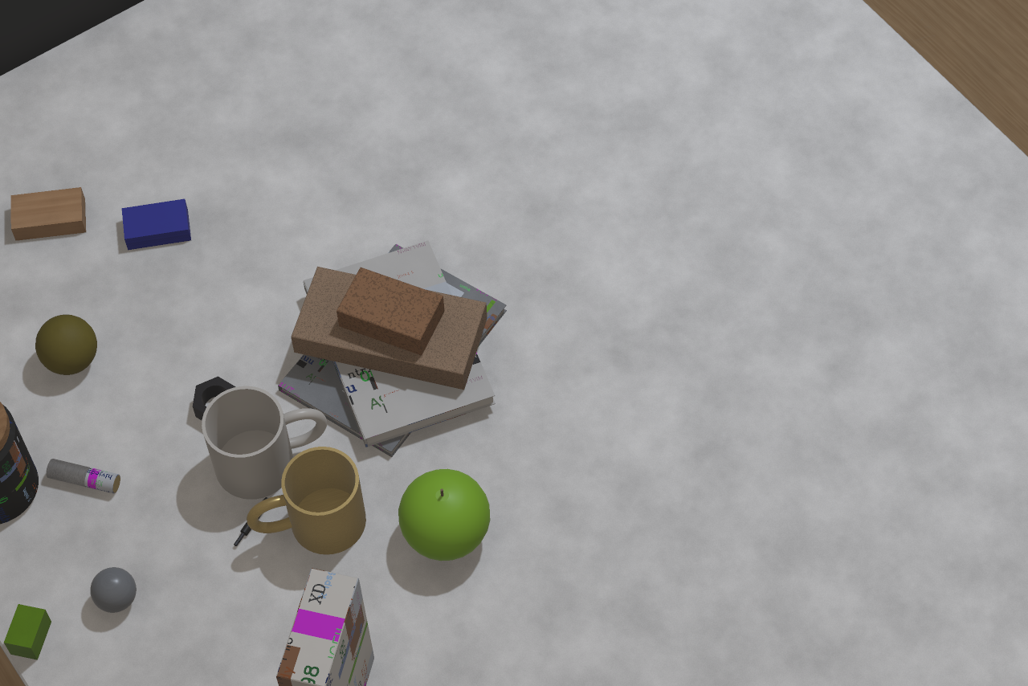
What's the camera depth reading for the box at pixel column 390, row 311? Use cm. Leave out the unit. 189
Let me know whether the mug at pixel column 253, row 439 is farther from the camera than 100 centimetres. yes
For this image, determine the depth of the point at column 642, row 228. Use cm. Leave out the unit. 204
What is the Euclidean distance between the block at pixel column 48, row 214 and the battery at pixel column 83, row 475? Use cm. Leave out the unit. 30
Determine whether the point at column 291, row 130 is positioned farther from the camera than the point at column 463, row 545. yes
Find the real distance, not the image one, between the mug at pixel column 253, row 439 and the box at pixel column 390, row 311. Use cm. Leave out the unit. 18
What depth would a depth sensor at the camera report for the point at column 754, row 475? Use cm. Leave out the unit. 189
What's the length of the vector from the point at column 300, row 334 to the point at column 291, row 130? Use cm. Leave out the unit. 28
